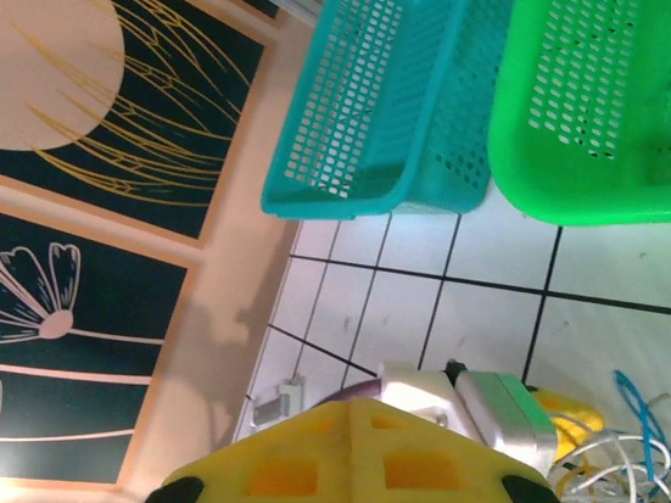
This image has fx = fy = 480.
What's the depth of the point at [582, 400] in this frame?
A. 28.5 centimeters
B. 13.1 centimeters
A.
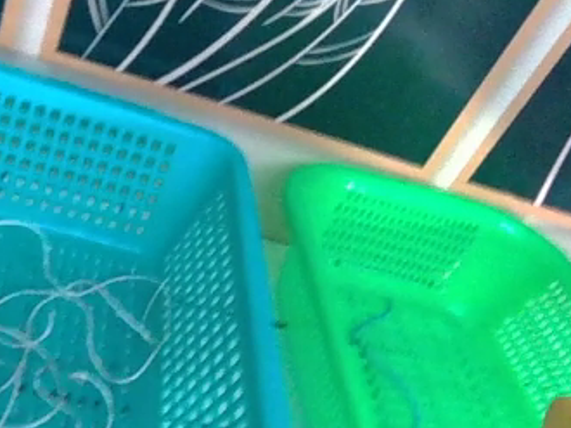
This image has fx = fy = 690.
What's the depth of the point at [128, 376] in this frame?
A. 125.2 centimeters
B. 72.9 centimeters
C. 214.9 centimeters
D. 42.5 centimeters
D.
